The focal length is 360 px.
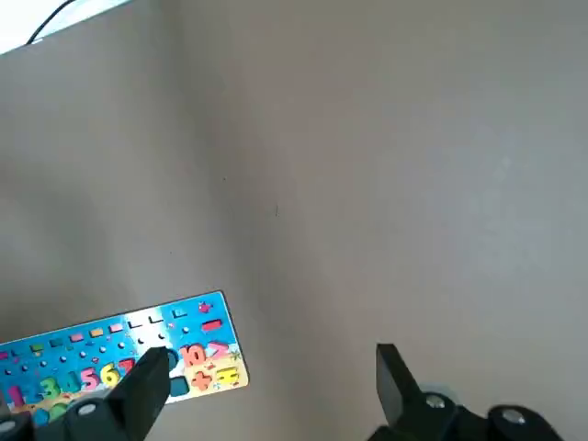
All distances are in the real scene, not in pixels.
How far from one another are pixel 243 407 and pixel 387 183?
18.45 inches

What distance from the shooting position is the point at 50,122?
0.582 m

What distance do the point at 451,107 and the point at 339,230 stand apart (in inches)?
10.06

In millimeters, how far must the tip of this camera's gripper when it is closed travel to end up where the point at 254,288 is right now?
456

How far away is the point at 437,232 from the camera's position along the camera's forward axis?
57.3cm

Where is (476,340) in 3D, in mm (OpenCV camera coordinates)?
(305, 199, 595)

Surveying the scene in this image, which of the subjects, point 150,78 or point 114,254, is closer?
point 150,78

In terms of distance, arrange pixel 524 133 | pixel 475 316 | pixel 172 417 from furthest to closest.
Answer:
1. pixel 172 417
2. pixel 475 316
3. pixel 524 133

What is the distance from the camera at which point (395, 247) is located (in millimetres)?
581

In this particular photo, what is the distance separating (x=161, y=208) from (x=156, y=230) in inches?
1.53

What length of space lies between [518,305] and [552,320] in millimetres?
62

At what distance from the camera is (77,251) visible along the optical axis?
0.612 metres

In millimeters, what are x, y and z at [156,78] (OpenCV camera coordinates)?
(-220, -229, 562)

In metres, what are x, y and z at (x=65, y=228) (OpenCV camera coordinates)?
(-0.395, 0.011, 0.607)

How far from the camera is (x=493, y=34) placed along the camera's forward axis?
52.4 centimetres

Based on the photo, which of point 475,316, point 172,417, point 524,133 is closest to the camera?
point 524,133

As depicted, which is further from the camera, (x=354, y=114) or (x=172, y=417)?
(x=172, y=417)

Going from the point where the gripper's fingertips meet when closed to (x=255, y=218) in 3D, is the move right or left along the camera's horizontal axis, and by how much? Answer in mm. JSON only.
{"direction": "left", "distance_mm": 56}

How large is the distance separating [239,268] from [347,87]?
340 mm

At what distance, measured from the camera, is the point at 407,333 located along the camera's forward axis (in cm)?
60.0

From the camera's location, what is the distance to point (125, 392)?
107 millimetres

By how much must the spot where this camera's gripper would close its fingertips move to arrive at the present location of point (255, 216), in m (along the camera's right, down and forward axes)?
(-0.056, -0.064, 0.431)

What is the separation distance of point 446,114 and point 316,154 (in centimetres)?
21.0

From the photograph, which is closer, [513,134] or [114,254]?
[513,134]

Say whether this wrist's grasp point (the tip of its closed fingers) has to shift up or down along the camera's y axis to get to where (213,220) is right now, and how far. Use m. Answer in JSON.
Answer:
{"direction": "up", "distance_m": 0.058}

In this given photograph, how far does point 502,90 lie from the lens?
535 mm

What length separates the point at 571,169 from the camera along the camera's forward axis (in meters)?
0.547
